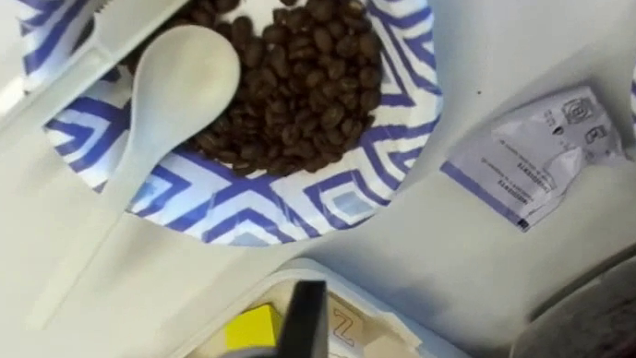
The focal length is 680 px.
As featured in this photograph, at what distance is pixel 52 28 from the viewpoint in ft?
0.801

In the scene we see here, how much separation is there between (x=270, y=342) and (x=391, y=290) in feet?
0.240

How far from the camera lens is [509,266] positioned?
36.2cm

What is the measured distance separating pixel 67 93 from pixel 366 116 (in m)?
0.113

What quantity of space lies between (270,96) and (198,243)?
104 mm

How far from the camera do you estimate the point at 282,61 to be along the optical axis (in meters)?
0.275

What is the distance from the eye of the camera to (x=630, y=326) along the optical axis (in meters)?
0.288

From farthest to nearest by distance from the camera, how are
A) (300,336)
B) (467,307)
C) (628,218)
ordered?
(467,307), (628,218), (300,336)

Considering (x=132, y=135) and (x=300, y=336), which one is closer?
(x=300, y=336)

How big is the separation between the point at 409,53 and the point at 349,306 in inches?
6.56

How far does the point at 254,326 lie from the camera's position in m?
0.369

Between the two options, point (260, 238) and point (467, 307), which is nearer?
point (260, 238)

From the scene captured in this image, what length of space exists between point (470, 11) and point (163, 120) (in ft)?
0.421

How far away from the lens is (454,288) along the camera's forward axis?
0.374 metres

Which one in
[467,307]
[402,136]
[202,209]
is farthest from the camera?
[467,307]

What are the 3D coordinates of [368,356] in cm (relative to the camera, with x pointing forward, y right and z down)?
(40.7, 3.1, 10.9)

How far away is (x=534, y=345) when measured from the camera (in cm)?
33.3

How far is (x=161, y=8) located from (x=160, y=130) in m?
0.048

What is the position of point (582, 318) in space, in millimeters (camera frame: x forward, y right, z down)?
(320, 130, 69)

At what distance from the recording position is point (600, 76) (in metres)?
0.289

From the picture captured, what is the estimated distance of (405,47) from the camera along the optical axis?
9.64 inches

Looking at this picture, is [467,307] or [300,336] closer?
[300,336]

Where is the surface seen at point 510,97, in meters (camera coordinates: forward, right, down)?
(0.296, 0.085, -0.036)
